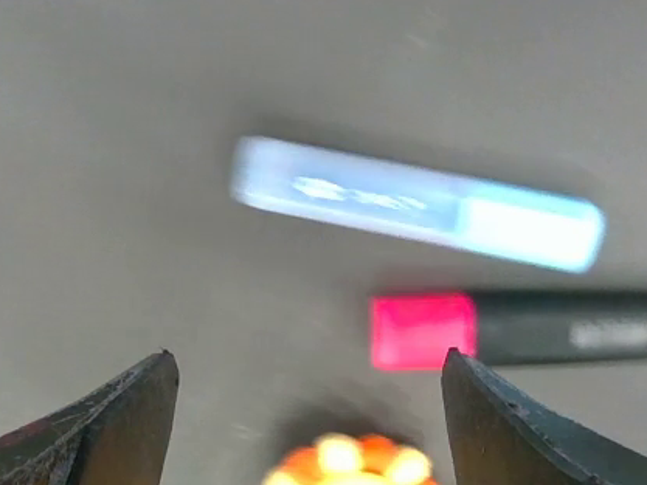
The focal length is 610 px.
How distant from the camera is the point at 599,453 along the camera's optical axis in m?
0.086

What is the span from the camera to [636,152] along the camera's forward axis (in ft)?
0.657

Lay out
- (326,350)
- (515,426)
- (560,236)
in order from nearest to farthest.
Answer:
(515,426) < (560,236) < (326,350)

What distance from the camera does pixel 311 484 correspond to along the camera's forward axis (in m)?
0.216

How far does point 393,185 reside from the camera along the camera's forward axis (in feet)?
0.654

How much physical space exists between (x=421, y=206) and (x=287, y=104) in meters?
0.056

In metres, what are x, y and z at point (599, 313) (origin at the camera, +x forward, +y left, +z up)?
(0.205, -0.094, -0.024)

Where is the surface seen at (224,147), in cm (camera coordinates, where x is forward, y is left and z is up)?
(21.2, 3.4, 3.2)

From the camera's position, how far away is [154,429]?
0.126 m

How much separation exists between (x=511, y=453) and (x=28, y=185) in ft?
0.638

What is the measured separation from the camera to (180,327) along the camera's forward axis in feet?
0.756

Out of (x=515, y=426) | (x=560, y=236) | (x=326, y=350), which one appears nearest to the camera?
(x=515, y=426)

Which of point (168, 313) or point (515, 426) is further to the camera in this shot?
point (168, 313)

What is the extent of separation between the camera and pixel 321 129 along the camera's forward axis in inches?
8.18

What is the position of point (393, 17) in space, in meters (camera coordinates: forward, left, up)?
(0.198, -0.022, 0.071)

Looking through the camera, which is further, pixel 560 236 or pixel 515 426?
pixel 560 236

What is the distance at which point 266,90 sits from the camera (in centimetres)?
20.6

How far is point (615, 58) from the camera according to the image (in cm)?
19.5

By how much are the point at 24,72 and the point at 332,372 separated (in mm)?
153

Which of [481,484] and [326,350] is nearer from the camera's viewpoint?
[481,484]

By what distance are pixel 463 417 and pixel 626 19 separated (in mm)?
140

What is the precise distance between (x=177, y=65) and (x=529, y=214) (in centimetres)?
12.6

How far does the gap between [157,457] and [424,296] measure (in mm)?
118
